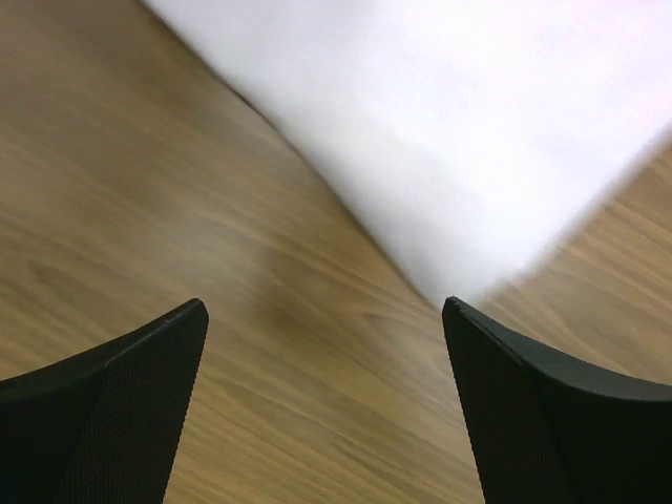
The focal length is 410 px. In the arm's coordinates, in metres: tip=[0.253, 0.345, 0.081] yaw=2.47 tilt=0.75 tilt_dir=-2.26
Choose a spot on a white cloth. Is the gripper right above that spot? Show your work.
White cloth: at (473, 126)
Spot straight below the gripper: (325, 276)
Offset right in the image ≈ 0.072 m
Offset up in the image ≈ 0.073 m
Image right, in the arm's axes = (cos(yaw), sin(yaw)) = (cos(2.47), sin(2.47)) = (-0.783, 0.622)
Image up, in the arm's axes = (-sin(yaw), cos(yaw)) = (-0.622, -0.783)
Move = offset right × image right + offset up × image up = 0.072 × (-0.783, 0.622) + 0.073 × (-0.622, -0.783) = (-0.102, -0.012) m
Goal = tip + move = (0.253, 0.345) + (-0.102, -0.012) = (0.151, 0.333) m
Distance to move = √((-0.102)² + (-0.012)²) = 0.103 m
Lined up (within 0.02 m)? 0.103 ≥ 0.02, so no
